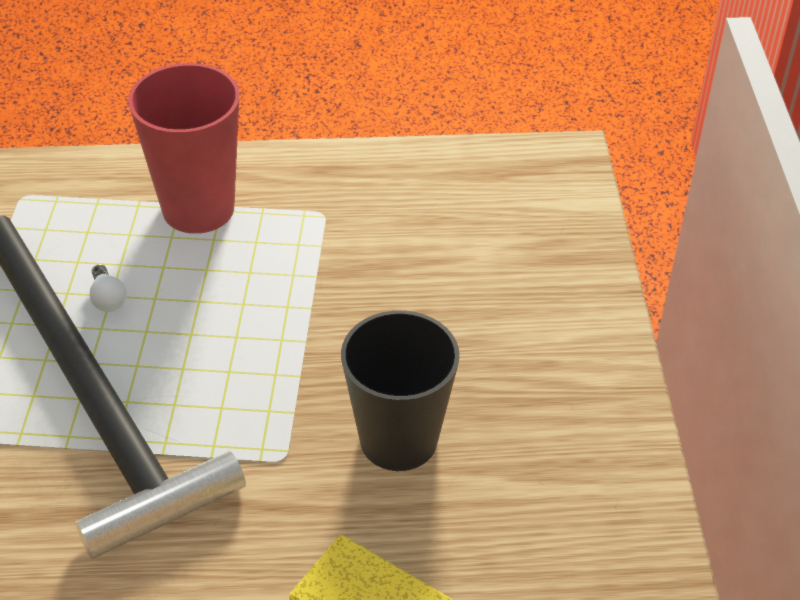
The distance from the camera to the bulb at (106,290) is 103 centimetres.
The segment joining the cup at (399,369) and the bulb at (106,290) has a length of 23 centimetres.
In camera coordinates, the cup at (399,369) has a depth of 96 centimetres.
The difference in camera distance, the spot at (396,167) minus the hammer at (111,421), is 22 centimetres.
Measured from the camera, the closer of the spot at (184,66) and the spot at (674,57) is the spot at (184,66).
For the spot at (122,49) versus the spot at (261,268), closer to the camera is the spot at (261,268).
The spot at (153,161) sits 105 centimetres from the camera.
